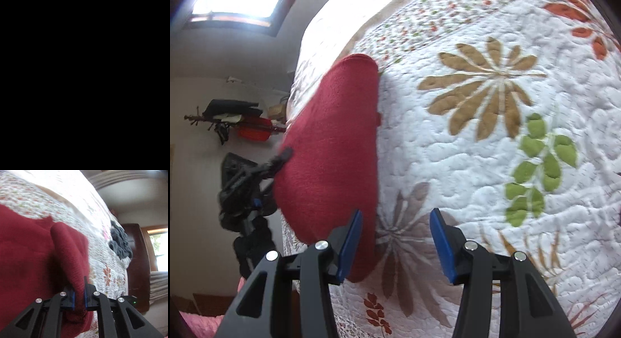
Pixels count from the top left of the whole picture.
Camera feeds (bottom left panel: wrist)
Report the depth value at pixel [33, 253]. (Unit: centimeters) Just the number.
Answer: 12.6
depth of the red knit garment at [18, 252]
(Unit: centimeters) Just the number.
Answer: 10.0
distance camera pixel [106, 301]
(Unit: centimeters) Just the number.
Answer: 5.9
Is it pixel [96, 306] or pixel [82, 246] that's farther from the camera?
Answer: pixel [82, 246]
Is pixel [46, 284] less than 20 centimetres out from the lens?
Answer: Yes.
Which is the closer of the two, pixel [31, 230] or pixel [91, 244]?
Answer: pixel [31, 230]
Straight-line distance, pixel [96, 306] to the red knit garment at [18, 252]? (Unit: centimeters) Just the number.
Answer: 13.7
